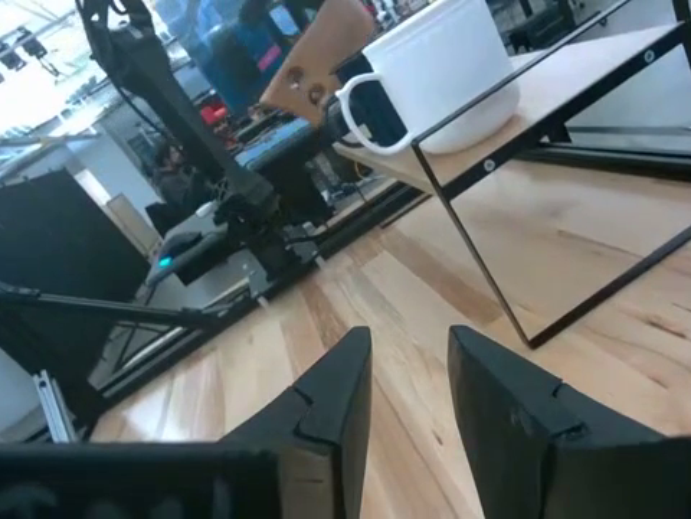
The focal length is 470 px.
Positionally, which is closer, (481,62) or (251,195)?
(481,62)

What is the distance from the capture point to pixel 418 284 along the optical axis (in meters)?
0.51

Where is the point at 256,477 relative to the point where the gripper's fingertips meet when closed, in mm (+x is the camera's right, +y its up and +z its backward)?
(-21, 3, 74)

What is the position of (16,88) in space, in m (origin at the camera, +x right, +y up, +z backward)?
(-2.509, 1.304, -3.638)

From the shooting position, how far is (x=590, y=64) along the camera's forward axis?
32.8 cm

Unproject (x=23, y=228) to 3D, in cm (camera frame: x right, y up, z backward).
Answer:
(-227.5, 22.0, -337.3)

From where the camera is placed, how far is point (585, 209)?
451 mm

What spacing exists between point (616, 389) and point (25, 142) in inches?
175.98

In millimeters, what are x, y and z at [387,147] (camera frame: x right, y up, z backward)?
(31, 81, -340)

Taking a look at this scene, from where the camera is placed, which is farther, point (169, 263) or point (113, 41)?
point (169, 263)

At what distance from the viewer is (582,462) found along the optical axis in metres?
0.05

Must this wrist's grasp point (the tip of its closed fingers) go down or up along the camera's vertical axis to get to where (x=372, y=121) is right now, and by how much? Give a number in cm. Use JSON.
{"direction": "up", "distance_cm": 12.2}

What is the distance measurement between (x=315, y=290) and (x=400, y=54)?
0.41 meters

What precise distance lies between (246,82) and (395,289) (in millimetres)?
759

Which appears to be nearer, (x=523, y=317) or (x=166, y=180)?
(x=523, y=317)

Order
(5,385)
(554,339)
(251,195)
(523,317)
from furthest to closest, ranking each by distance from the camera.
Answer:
(5,385) > (251,195) > (523,317) > (554,339)

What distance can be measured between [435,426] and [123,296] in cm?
383.1

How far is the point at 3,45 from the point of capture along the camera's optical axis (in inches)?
139.70

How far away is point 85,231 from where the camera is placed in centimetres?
371.9

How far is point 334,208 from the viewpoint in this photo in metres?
0.85

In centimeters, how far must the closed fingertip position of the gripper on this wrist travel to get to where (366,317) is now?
41.1

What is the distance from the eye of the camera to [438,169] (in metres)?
0.32

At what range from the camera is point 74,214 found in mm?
3717

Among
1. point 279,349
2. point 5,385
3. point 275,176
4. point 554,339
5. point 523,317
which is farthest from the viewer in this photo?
point 5,385

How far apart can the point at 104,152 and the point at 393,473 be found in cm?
421.0

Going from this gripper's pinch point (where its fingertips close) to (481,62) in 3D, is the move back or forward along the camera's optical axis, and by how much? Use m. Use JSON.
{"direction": "forward", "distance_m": 0.181}

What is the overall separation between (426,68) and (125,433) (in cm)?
58.4
